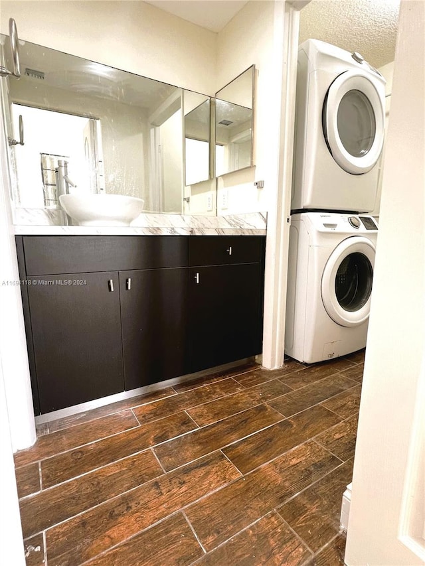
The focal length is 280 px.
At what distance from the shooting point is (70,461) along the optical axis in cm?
99

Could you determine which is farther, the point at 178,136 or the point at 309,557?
the point at 178,136

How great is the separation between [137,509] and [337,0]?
2693 millimetres

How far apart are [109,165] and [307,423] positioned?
1.69 metres

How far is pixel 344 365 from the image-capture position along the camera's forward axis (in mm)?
1768

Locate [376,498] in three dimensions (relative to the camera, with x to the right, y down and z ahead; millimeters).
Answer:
(351, 463, 601)

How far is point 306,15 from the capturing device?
1806 mm

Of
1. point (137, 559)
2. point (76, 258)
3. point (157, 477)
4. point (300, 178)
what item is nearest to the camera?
point (137, 559)

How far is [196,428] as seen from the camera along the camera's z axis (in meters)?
1.16

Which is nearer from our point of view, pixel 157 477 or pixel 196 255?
pixel 157 477

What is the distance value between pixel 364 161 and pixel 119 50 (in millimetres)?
1607

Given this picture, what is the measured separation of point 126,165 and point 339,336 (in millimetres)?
1687

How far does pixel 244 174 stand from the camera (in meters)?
1.83

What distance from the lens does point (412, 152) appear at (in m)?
0.50

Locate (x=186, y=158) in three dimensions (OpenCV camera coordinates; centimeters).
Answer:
(-18, -86, 195)

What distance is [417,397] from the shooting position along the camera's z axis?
1.69ft

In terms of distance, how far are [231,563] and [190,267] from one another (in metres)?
1.08

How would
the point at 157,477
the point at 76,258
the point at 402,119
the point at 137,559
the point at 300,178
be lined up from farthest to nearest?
the point at 300,178 > the point at 76,258 > the point at 157,477 > the point at 137,559 > the point at 402,119

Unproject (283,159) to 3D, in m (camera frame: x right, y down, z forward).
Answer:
(0.39, -0.68, 1.54)

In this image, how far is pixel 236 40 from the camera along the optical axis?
1775 millimetres

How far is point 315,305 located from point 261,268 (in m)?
0.38

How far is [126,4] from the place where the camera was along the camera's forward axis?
1596mm

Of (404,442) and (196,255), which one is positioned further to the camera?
(196,255)
